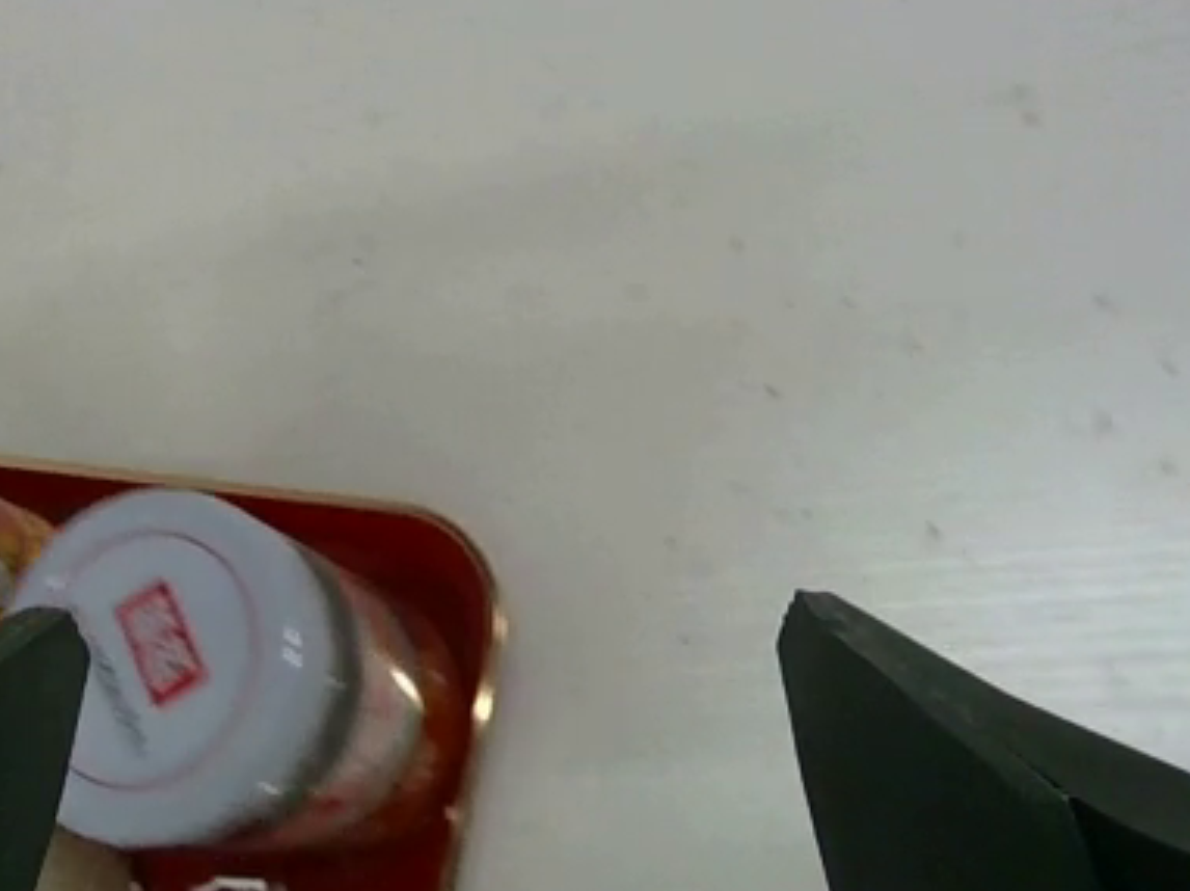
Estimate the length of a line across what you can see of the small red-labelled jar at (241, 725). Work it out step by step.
Real span ≈ 5.7 cm
Edge pixels: (241, 512), (241, 845)
Span in pixels = 845 − 512 = 333 px
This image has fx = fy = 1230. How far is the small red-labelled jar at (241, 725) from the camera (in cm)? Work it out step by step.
Depth = focal length × real span / span in pixels = 1230 × 5.7 / 333 = 21.1 cm
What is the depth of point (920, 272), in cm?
29.2
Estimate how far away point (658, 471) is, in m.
0.295
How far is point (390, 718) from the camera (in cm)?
24.0
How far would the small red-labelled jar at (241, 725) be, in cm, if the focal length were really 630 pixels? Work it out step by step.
Depth = focal length × real span / span in pixels = 630 × 5.7 / 333 = 10.8 cm
